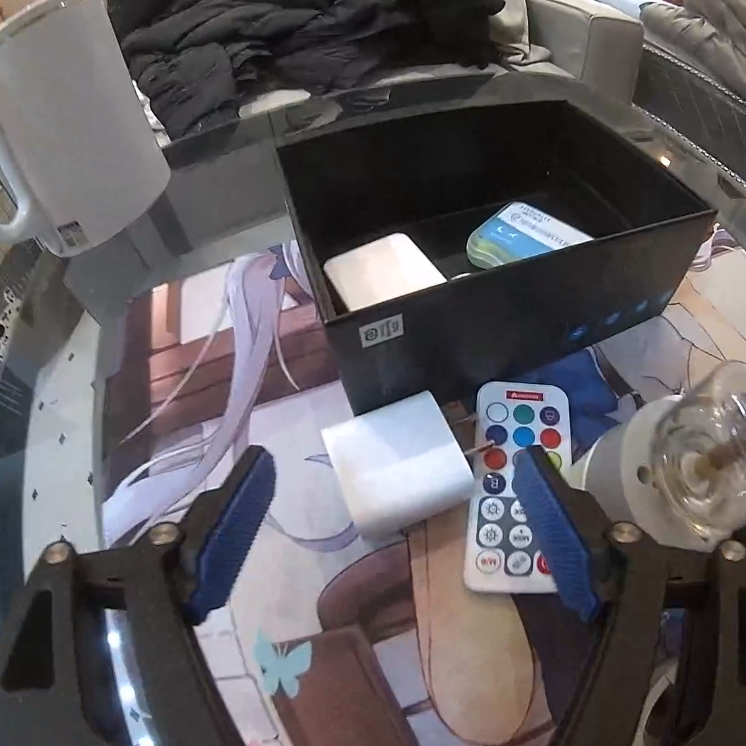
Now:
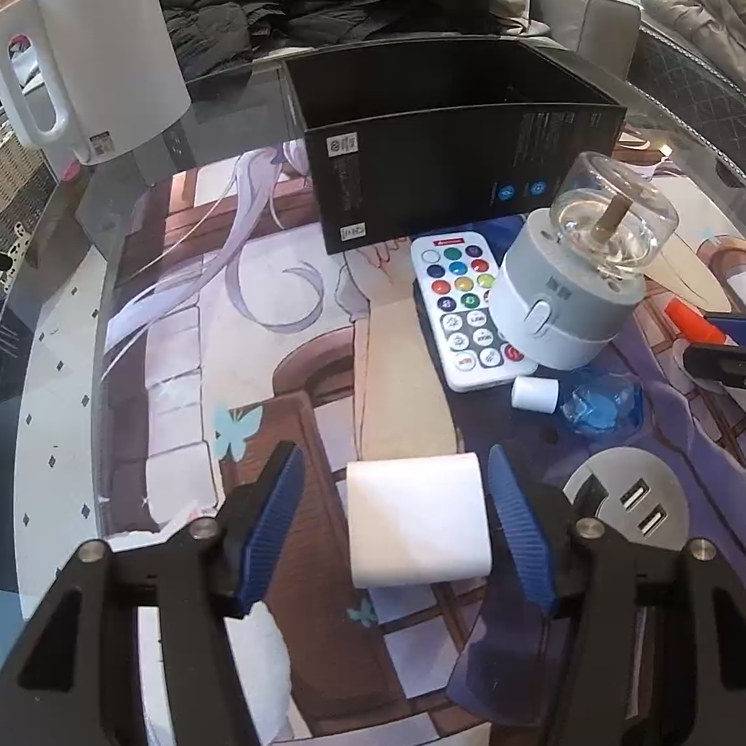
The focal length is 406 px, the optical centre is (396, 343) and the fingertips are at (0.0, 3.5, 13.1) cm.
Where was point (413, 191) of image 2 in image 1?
[467, 355]
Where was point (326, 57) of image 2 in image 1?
[328, 137]
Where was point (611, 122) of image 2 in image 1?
[696, 231]
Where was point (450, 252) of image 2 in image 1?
[522, 412]
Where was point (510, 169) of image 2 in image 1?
[584, 308]
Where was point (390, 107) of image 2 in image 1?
[412, 197]
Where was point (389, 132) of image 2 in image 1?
[442, 306]
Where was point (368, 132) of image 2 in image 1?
[416, 312]
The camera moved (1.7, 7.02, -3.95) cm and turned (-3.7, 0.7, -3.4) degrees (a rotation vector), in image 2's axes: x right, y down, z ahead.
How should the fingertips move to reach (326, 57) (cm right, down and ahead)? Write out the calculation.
Match in image 1: (328, 137)
Lens distortion: too large to triangulate
Depth ≈ 20.4 cm
Right of the camera ≈ -4.4 cm
Down from the camera ≈ -17.9 cm
From the fingertips = (right, down, depth) − fingertips = (-4.4, -17.9, 20.4) − (0.0, 3.5, 13.1) = (-4.4, -21.4, 7.3) cm
Between the fingers? no
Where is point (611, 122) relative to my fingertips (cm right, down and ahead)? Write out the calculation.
Match in image 1: (696, 231)
Lens distortion: too large to triangulate
Depth ≈ 17.4 cm
Right of the camera ≈ 11.8 cm
Down from the camera ≈ -12.1 cm
From the fingertips = (right, down, depth) − fingertips = (11.8, -12.1, 17.4) − (0.0, 3.5, 13.1) = (11.8, -15.6, 4.3) cm
Between the fingers? no
